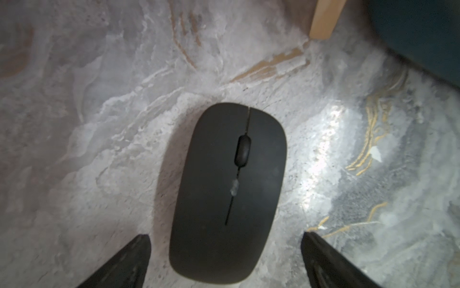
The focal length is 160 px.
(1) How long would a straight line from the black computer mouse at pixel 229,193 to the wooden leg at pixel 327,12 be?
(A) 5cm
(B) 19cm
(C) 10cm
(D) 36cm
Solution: (C)
